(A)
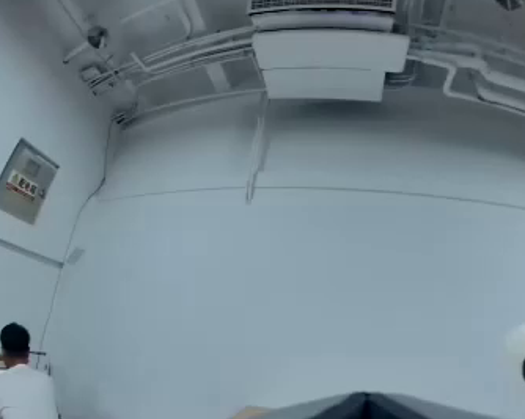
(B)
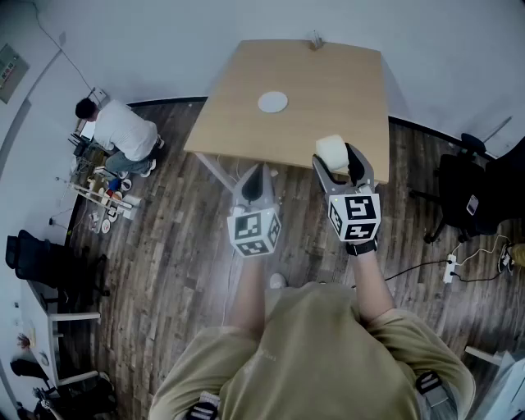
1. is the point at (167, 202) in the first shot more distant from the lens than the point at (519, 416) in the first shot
yes
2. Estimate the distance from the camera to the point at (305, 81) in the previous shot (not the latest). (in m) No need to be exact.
approximately 1.6 m
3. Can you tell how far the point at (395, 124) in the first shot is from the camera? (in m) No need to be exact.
approximately 1.6 m
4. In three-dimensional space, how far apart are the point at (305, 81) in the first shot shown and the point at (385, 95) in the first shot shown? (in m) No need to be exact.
approximately 0.7 m
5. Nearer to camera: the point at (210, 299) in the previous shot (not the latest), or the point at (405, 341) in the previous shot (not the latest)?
the point at (405, 341) in the previous shot (not the latest)
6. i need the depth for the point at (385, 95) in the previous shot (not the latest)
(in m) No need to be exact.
approximately 1.8 m
